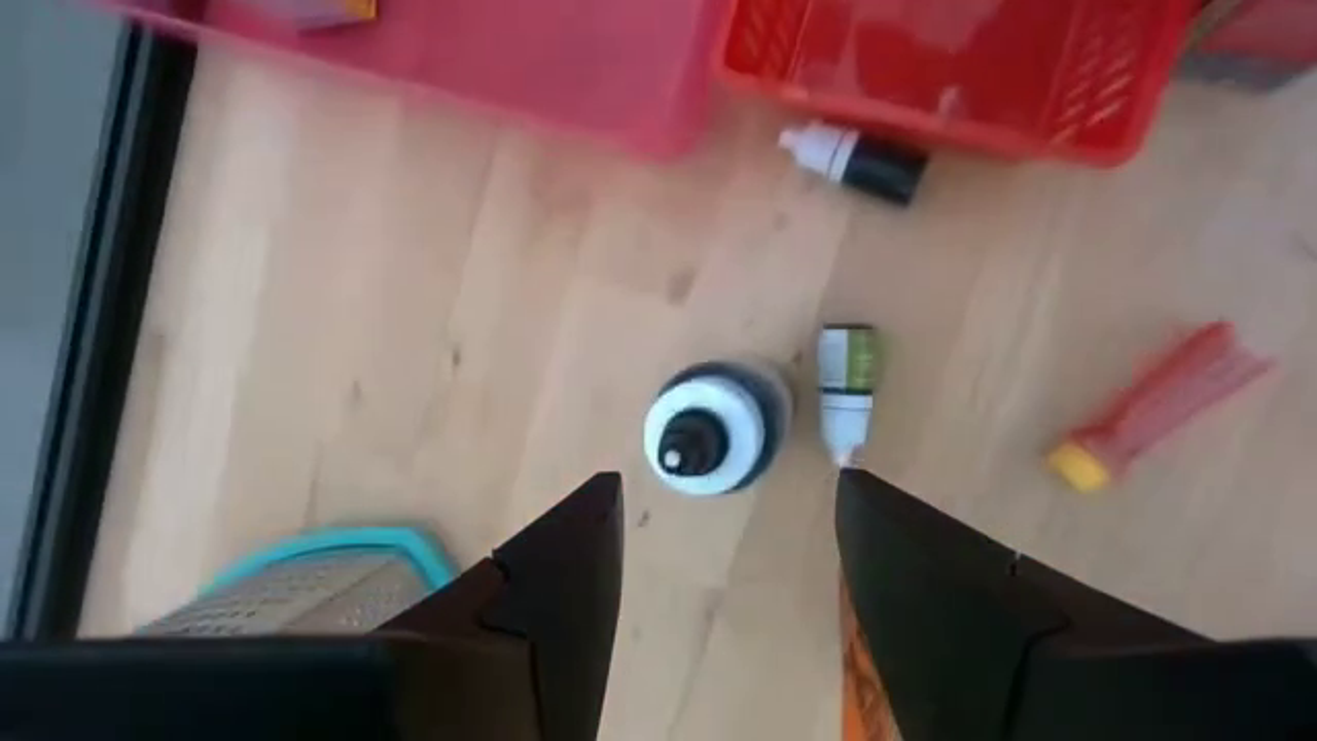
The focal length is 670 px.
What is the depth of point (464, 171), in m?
0.272
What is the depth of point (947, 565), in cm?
7.2
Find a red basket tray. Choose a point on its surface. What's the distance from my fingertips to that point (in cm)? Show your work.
Where the fingertips would meet: at (725, 493), depth ≈ 11.0 cm
Red basket tray: at (1017, 79), depth ≈ 21.8 cm
Forward = object depth − fingertip depth = 21.8 − 11.0 = 10.8 cm
Right of the fingertips ≈ 10.7 cm
Down from the fingertips ≈ -11.8 cm
Distance = √(forward² + right² + down²) = √(10.8² + 10.7² + (-11.8)²) = 19.2 cm
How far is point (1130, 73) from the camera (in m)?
0.173
